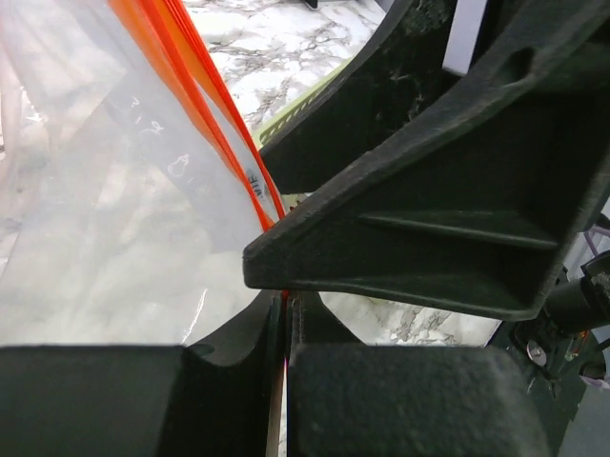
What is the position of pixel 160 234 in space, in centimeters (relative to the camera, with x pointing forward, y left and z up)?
(33.1, 13.1, -0.1)

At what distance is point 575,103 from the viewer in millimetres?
81

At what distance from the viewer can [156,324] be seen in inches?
11.62

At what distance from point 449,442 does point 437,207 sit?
0.240ft

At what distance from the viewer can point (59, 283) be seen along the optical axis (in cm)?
28.0

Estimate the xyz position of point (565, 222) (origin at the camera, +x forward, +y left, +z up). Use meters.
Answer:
(0.087, -0.060, 0.003)

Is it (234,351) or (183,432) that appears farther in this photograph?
(234,351)

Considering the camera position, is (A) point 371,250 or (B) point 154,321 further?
(B) point 154,321

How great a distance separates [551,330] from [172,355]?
0.56m

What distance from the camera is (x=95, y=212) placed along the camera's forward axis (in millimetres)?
316

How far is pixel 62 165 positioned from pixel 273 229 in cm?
31.1

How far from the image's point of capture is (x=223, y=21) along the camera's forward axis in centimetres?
51.3

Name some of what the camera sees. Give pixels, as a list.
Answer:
- orange strip [205,90]

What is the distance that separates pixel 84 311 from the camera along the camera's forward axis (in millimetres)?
278

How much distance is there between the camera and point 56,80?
36.1 cm

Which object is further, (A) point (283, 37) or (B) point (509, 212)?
(A) point (283, 37)

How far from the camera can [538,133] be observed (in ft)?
0.28
